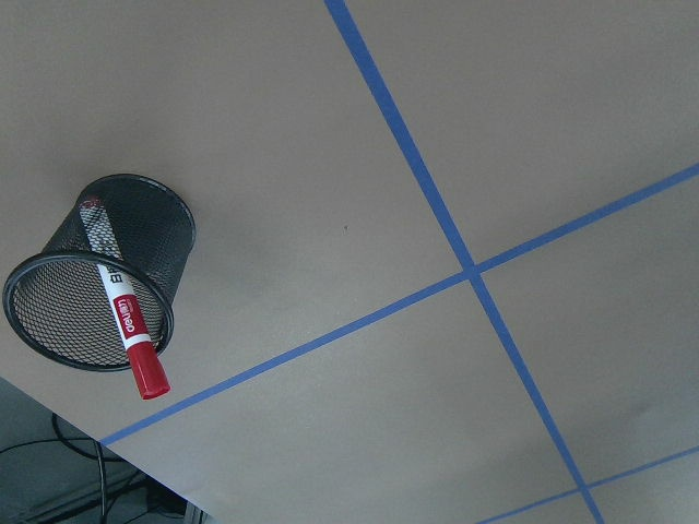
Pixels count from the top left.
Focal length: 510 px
- Determine whether the spot at (683, 301) is positioned farther from the camera than the spot at (61, 99).
- yes
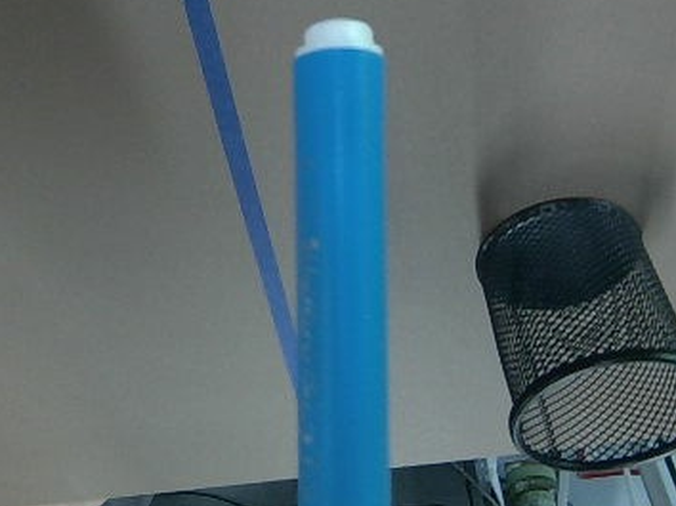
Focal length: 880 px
- Determine whether the spot at (627, 100) is positioned farther from the camera than the spot at (369, 228).
- yes
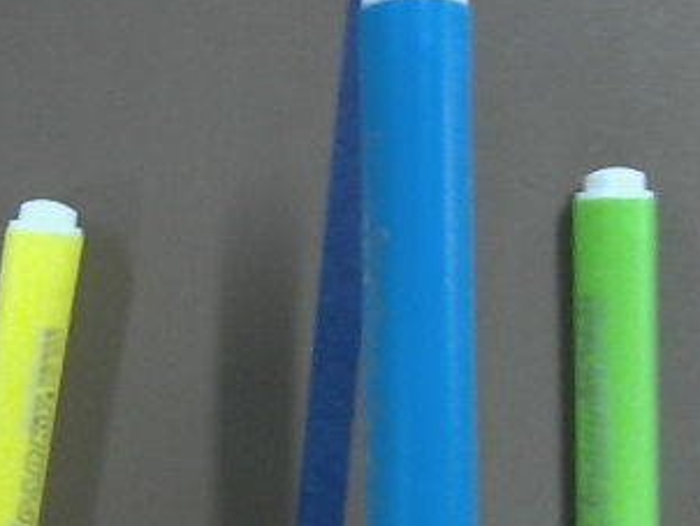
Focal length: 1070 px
- Determine whether the spot at (397, 397) is positioned farther from the camera than the spot at (142, 15).
- no
